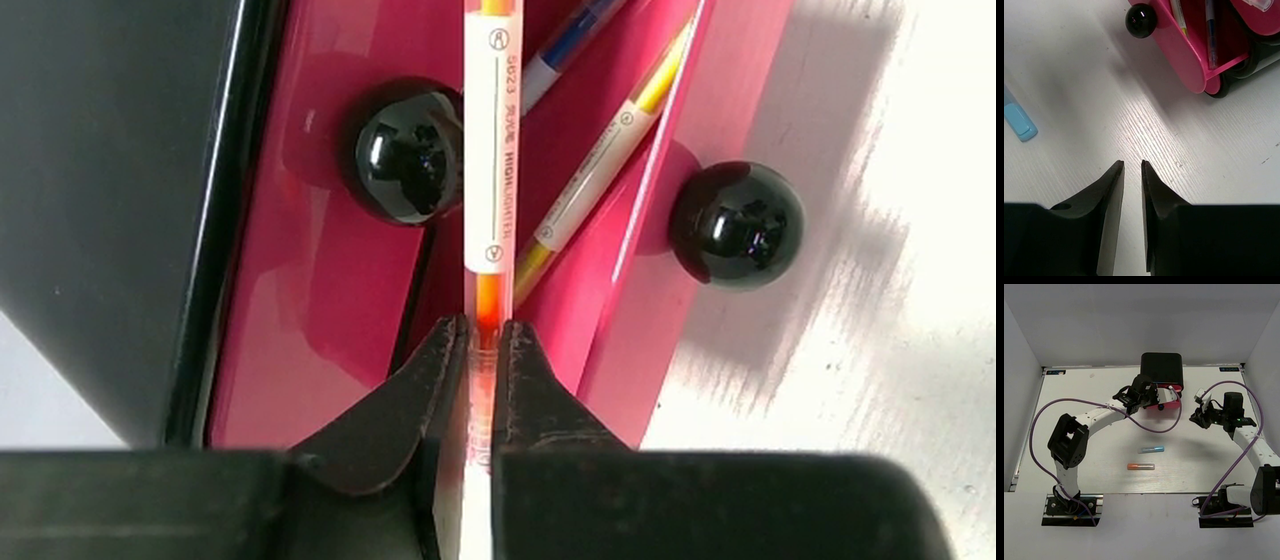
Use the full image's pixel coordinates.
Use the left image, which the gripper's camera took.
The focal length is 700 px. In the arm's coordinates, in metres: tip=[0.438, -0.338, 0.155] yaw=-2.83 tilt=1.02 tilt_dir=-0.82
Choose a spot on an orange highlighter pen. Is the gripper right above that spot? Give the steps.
Orange highlighter pen: at (491, 128)
Where the gripper would land: (714, 299)
Error right in the picture ≈ 0.021 m (as if seen from straight overhead; perspective puts the point's pixel left of the landing spot)
Error up in the picture ≈ 0.038 m
Picture right, in the arm's axes = (cos(yaw), sin(yaw)) = (cos(-2.83), sin(-2.83)) = (-0.952, -0.307)
Picture up, in the arm's axes = (-sin(yaw), cos(yaw)) = (0.307, -0.952)
Move = error right * picture right + error up * picture up = 0.021 * (-0.952, -0.307) + 0.038 * (0.307, -0.952) = (-0.008, -0.043) m
Goal = tip + move = (0.438, -0.338) + (-0.008, -0.043) = (0.430, -0.381) m
Distance to move = sqrt((-0.008)^2 + (-0.043)^2) = 0.044 m
Lined up (within 0.02 m)? 0.044 >= 0.02, so no
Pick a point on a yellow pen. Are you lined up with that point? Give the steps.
Yellow pen: at (609, 162)
Where the gripper would land: (714, 299)
Error right in the picture ≈ 0.000 m
Error up in the picture ≈ 0.042 m
Picture right, in the arm's axes = (cos(yaw), sin(yaw)) = (cos(-2.83), sin(-2.83)) = (-0.952, -0.307)
Picture up, in the arm's axes = (-sin(yaw), cos(yaw)) = (0.307, -0.952)
Move = error right * picture right + error up * picture up = 0.000 * (-0.952, -0.307) + 0.042 * (0.307, -0.952) = (0.013, -0.040) m
Goal = tip + move = (0.438, -0.338) + (0.013, -0.040) = (0.451, -0.378) m
Distance to move = sqrt(0.013^2 + (-0.040)^2) = 0.042 m
Lined up (within 0.02 m)? 0.042 >= 0.02, so no
